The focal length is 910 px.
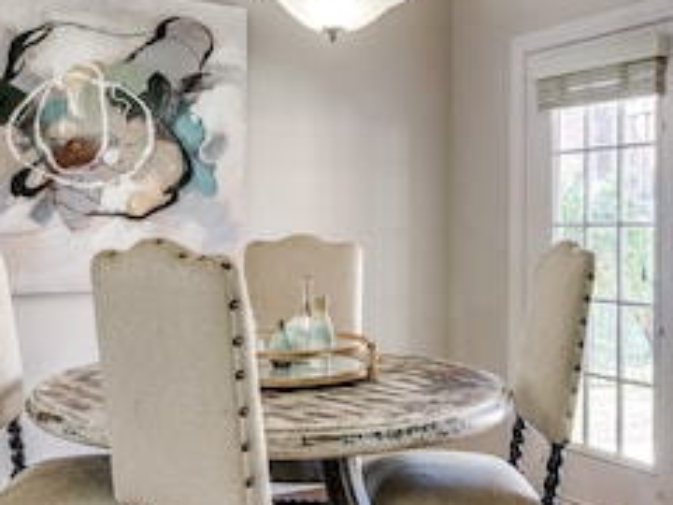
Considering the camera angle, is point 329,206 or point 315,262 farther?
point 329,206

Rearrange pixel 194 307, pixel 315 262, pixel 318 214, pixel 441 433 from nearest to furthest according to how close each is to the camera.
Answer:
pixel 194 307 → pixel 441 433 → pixel 315 262 → pixel 318 214

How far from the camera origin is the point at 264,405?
205cm

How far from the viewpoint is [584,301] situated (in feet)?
7.77

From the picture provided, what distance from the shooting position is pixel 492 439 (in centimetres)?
430

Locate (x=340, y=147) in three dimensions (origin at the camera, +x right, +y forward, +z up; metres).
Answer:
(0.02, 4.11, 0.48)

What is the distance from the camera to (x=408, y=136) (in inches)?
170

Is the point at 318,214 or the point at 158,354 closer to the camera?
the point at 158,354

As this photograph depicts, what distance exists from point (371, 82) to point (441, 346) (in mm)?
1308

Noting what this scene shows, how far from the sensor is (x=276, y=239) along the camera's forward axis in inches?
147

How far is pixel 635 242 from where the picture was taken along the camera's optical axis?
3496 millimetres

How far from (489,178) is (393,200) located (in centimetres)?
45

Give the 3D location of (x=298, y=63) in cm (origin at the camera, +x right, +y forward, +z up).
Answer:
(-17, 399, 84)

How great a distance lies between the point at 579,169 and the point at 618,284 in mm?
514

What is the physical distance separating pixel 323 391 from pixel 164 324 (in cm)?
67

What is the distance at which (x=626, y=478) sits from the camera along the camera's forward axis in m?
3.50

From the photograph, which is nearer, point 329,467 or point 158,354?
point 158,354

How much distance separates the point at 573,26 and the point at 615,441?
1680mm

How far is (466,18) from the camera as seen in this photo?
170 inches

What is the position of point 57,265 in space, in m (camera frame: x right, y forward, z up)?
(-1.04, 3.39, -0.05)

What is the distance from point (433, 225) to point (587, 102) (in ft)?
3.41

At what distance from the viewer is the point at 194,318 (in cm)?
163

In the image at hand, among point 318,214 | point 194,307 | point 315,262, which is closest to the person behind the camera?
point 194,307
